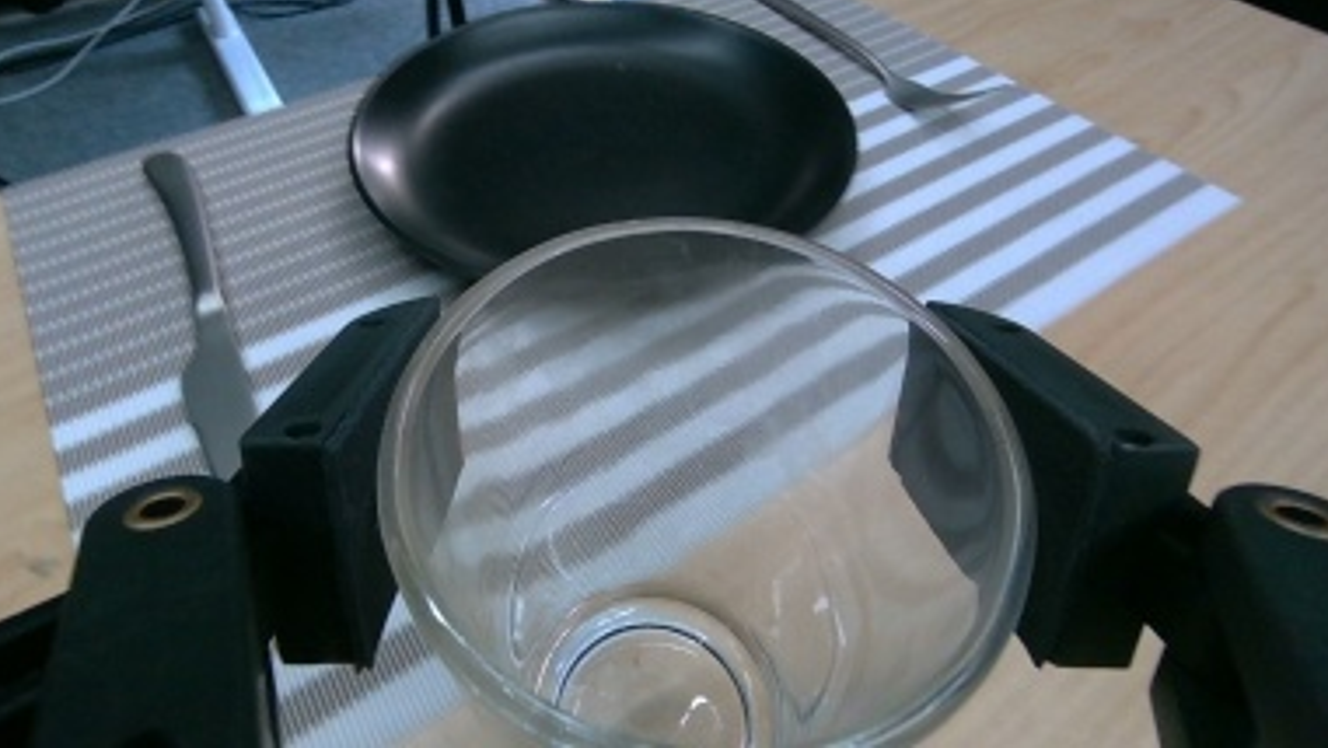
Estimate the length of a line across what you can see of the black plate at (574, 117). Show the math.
Actual size ≈ 21.0 cm
Edge pixels: (351, 161), (839, 97)
Size in the image = √((839 - 351)² + (161 - 97)²) = 492 px
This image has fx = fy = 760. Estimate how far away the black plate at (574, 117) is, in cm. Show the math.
Distance = focal length × actual size / size in the image = 760 × 21.0 / 492 = 32.4 cm
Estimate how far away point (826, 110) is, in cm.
33.0
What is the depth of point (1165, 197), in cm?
33.1
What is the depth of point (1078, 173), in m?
0.342
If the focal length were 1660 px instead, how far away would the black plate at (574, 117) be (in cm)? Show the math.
Distance = focal length × actual size / size in the image = 1660 × 21.0 / 492 = 70.9 cm
